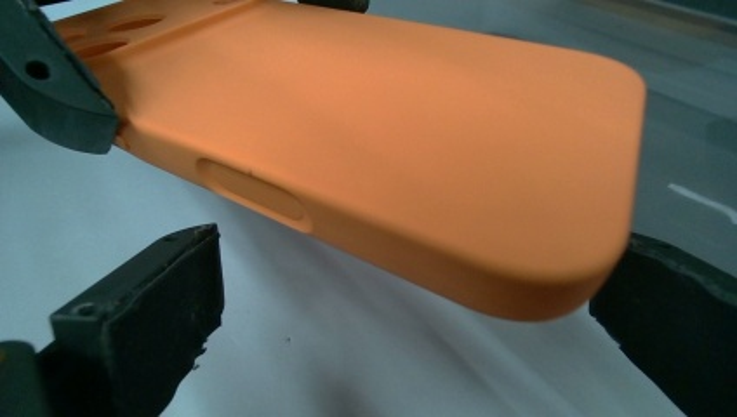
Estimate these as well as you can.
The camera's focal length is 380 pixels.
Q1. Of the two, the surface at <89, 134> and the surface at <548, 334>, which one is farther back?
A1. The surface at <548, 334>

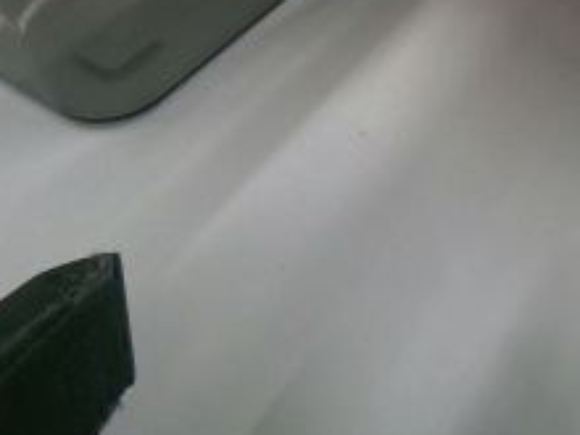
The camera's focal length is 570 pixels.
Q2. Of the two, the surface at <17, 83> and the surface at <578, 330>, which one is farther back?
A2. The surface at <17, 83>

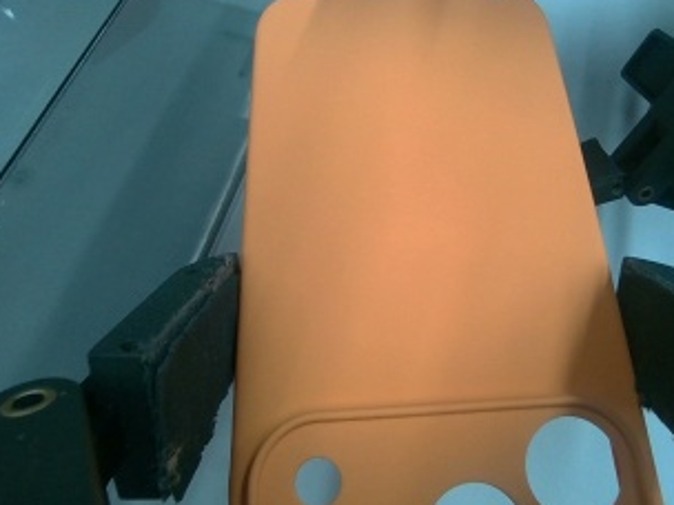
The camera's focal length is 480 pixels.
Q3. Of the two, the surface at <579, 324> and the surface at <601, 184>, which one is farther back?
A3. The surface at <601, 184>

